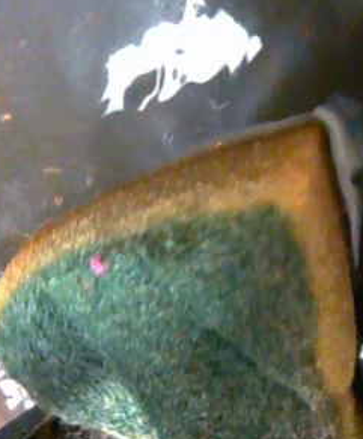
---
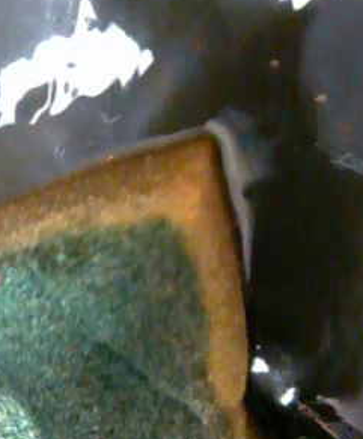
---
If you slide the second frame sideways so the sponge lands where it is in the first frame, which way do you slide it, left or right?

right

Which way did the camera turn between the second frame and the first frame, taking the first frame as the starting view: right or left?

right

